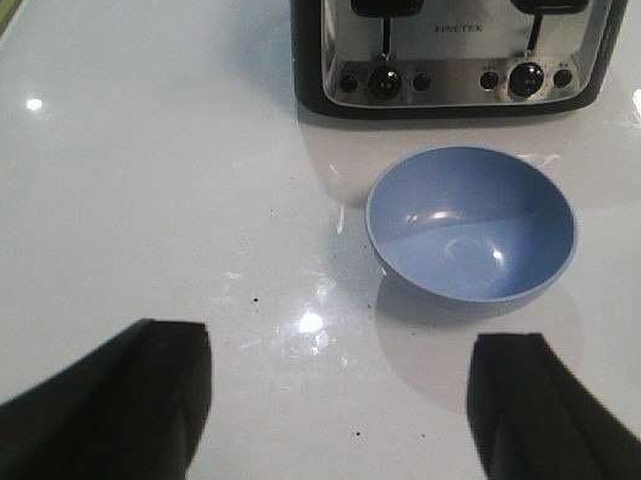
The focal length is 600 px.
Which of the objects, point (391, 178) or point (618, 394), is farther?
point (391, 178)

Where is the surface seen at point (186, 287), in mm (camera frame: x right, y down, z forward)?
(-93, 33, 425)

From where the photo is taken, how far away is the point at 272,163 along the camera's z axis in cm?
50.1

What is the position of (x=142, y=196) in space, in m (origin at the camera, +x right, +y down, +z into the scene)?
(-0.140, -0.035, 0.483)

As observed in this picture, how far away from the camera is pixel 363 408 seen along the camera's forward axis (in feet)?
1.185

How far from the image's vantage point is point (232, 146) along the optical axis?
1.698ft

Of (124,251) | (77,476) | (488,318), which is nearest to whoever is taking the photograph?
(77,476)

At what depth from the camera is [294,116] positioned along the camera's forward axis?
538 millimetres

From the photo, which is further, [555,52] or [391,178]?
[555,52]

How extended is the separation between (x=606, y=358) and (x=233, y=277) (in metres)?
0.251

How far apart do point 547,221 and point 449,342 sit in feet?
0.345

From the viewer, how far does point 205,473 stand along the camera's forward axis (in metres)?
0.343

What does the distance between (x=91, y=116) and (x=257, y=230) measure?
0.693ft

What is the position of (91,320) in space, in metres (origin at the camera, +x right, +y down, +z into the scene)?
(-0.153, 0.053, 0.412)

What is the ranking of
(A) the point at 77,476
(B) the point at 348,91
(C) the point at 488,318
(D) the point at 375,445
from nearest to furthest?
1. (A) the point at 77,476
2. (D) the point at 375,445
3. (C) the point at 488,318
4. (B) the point at 348,91

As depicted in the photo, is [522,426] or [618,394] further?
[618,394]

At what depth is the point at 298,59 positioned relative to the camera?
0.484 meters

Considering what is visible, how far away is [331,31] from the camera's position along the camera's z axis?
456 millimetres

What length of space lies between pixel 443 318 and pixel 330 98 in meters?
0.210

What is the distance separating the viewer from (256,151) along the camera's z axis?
51.2cm

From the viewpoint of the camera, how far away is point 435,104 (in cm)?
49.2

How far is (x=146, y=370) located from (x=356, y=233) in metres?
0.355

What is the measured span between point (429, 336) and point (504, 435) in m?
0.306
